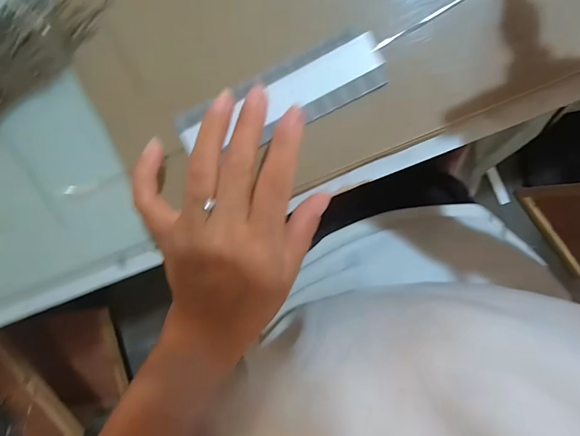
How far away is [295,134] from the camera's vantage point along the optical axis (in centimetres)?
18.5

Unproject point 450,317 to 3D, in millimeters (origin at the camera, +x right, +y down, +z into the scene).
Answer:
(98, 61, 227)

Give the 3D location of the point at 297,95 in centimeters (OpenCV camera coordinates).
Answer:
(0.4, -7.2, 19.7)

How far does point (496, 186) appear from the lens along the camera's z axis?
0.96 metres

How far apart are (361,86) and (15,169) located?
23.4 centimetres

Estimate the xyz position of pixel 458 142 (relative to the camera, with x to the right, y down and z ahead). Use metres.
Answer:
(0.102, -0.047, 0.215)

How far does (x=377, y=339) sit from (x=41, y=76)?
0.28 metres

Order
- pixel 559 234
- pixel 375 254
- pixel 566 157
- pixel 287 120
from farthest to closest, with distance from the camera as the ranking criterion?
pixel 559 234 → pixel 566 157 → pixel 375 254 → pixel 287 120

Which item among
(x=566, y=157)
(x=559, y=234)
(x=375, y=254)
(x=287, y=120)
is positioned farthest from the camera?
(x=559, y=234)

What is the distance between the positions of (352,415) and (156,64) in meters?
0.24

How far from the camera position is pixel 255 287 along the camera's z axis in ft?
0.65

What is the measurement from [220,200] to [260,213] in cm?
2.3

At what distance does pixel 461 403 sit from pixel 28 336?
83.6 centimetres

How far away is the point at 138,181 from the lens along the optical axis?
0.598 feet

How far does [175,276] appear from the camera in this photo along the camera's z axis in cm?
20.5

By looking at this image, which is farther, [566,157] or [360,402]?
[566,157]

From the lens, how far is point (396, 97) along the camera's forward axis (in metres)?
0.21

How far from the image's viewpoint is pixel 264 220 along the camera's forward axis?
182mm

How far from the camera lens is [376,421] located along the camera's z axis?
0.619ft

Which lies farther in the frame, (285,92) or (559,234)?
(559,234)

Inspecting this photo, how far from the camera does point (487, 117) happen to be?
0.21 meters

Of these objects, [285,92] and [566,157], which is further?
[566,157]

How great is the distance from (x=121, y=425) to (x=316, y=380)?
0.14 metres
